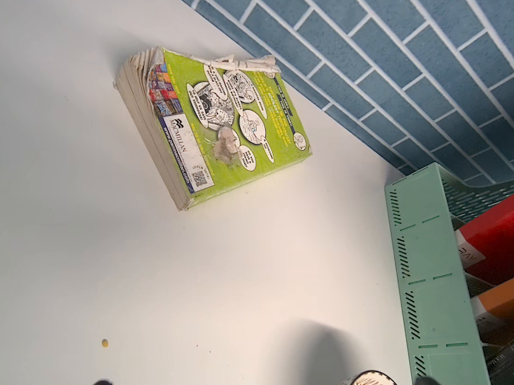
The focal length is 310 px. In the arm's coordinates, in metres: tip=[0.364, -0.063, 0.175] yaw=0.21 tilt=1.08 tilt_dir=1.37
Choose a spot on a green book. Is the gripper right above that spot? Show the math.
Green book: pixel (219, 124)
Where the gripper would land: (123, 382)
Error right in the image ≈ 0.036 m
Error up in the image ≈ 0.200 m
Image right, in the arm's axes = (cos(yaw), sin(yaw)) = (cos(0.21), sin(0.21)) = (0.978, 0.208)
Image up, in the arm's axes = (-sin(yaw), cos(yaw)) = (-0.208, 0.978)
Move = error right × image right + error up × image up = 0.036 × (0.978, 0.208) + 0.200 × (-0.208, 0.978) = (-0.006, 0.203) m
Target = tip + move = (0.364, -0.063) + (-0.006, 0.203) = (0.358, 0.140) m
Length of the move = √((-0.006)² + 0.203²) = 0.203 m
Lined up (within 0.02 m)? 0.203 ≥ 0.02, so no
